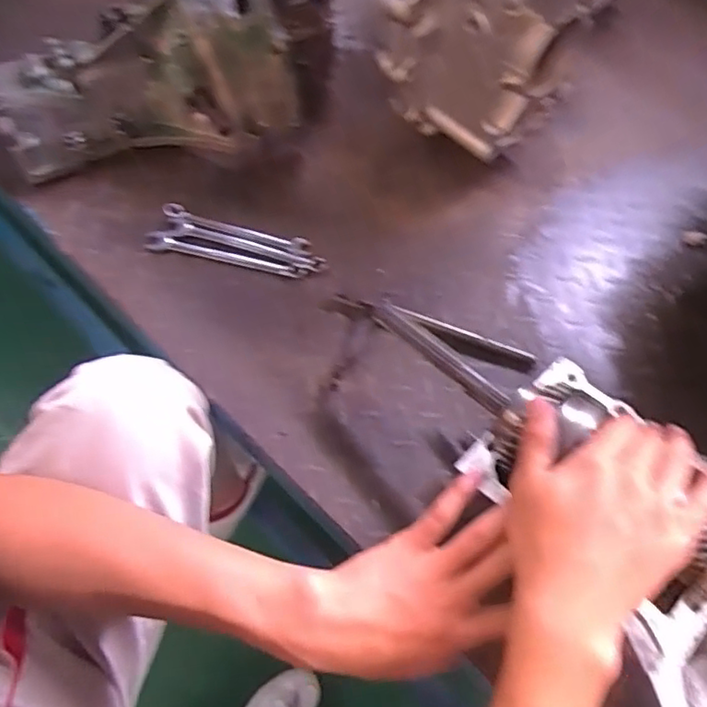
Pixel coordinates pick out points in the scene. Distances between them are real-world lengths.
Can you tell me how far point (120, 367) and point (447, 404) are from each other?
0.290 m

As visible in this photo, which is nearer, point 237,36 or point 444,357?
point 444,357

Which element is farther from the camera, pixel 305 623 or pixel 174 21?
pixel 174 21

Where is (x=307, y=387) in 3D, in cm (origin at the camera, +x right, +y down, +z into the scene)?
(-4.3, 3.1, 55.7)

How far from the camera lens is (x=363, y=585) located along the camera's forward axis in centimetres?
38.7

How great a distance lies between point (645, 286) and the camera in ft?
2.149

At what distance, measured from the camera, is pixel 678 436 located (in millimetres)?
407

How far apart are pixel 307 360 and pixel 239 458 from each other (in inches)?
11.57

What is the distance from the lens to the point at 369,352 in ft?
1.881

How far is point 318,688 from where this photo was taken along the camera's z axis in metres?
0.970

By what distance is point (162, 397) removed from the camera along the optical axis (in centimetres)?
46.8

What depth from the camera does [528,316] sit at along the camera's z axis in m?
0.625

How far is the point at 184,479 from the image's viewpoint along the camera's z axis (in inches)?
18.61

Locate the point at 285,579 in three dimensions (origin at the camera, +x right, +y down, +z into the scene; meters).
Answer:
(-0.043, 0.144, 0.384)

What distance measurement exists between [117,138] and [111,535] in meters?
0.452

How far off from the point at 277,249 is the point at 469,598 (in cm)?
39.0

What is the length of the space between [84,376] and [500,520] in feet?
1.062

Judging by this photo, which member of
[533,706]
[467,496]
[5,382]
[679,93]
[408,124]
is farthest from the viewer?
[5,382]

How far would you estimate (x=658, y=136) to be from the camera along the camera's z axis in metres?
0.847

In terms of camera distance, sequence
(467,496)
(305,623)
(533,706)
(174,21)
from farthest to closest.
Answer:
(174,21), (467,496), (305,623), (533,706)

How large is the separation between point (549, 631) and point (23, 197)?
617mm

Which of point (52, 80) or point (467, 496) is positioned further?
point (52, 80)

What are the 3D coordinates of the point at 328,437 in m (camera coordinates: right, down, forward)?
(-0.023, 0.075, 0.540)
